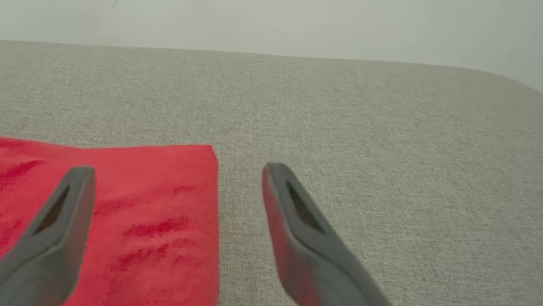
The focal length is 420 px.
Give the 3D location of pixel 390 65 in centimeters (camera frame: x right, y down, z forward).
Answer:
(12.8, -9.7, 49.1)

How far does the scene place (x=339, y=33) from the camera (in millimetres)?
644

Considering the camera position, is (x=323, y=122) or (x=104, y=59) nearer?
(x=323, y=122)

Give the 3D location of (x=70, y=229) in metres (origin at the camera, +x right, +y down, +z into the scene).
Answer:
(-0.042, 0.016, 0.083)

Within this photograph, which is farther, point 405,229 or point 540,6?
point 540,6

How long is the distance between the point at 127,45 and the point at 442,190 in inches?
19.42

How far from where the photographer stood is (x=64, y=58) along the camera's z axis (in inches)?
15.28

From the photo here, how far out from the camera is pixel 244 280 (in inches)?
8.42

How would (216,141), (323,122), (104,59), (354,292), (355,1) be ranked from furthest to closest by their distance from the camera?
(355,1)
(104,59)
(323,122)
(216,141)
(354,292)

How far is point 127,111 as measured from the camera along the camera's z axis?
0.314 meters

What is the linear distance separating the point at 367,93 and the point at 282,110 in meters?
0.097

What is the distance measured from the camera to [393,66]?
48.5cm

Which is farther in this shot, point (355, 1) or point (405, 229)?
point (355, 1)

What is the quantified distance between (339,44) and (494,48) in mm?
228

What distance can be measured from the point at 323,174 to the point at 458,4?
474mm

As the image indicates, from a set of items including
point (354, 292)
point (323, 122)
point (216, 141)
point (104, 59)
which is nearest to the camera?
point (354, 292)

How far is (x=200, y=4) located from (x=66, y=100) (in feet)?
1.095

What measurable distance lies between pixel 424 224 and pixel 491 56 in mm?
521

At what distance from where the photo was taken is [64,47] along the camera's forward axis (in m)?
0.417

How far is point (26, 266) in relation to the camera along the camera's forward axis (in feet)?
0.236

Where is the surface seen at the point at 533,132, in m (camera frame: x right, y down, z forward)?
(0.217, -0.018, 0.395)

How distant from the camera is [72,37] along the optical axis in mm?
597

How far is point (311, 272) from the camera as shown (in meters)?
0.079
